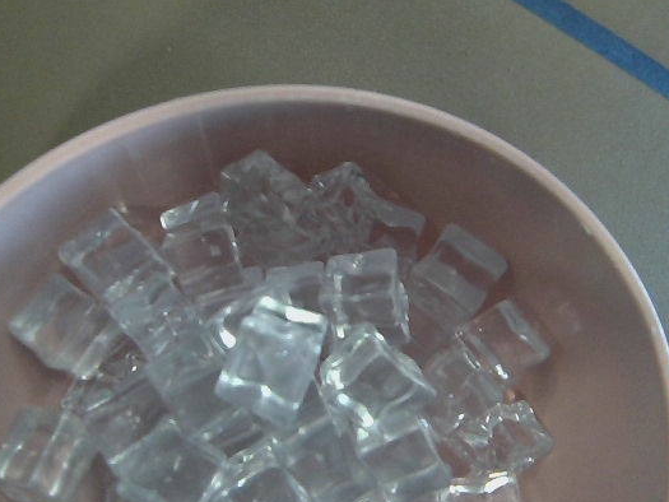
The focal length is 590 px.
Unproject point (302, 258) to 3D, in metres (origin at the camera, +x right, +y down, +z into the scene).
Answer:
(-0.010, 0.002, 0.185)

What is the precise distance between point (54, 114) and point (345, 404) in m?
0.146

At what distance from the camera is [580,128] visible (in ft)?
0.801

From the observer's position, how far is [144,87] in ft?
0.702

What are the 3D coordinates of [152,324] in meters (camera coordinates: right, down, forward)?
(-0.052, 0.021, 0.166)

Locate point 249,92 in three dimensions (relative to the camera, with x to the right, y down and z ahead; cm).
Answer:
(-1.8, -3.4, 12.5)

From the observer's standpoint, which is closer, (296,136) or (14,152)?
(296,136)

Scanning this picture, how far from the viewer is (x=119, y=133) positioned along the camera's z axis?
122mm

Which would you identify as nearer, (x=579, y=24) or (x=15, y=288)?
(x=15, y=288)

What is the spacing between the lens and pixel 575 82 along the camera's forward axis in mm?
241

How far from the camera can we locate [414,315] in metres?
0.189

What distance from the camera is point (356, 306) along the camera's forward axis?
0.173 metres

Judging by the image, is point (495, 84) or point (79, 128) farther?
point (495, 84)

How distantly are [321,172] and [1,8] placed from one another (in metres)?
0.131

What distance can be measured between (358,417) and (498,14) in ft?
0.536

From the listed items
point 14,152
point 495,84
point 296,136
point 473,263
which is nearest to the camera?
point 296,136

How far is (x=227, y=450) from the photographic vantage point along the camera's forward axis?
16.8cm

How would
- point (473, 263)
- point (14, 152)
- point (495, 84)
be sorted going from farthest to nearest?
point (495, 84) > point (14, 152) > point (473, 263)

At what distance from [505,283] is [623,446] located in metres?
0.057

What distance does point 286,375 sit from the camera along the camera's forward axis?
0.465 feet

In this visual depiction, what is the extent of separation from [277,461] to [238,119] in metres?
0.098

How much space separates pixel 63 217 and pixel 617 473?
0.556 ft

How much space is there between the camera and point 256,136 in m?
0.152
